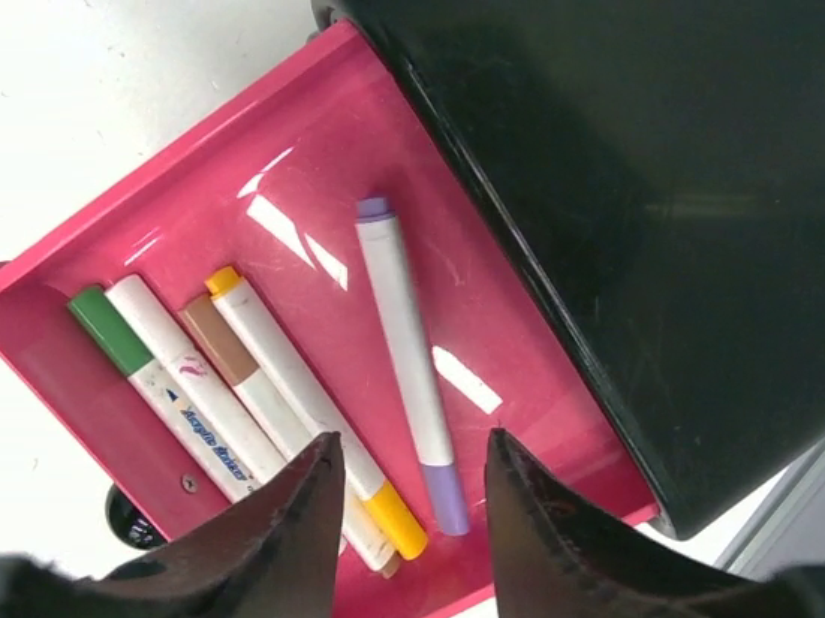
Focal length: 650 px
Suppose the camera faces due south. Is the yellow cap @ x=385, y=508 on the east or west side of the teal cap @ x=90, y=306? West.
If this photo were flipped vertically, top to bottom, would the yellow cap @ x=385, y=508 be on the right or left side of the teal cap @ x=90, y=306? Right.
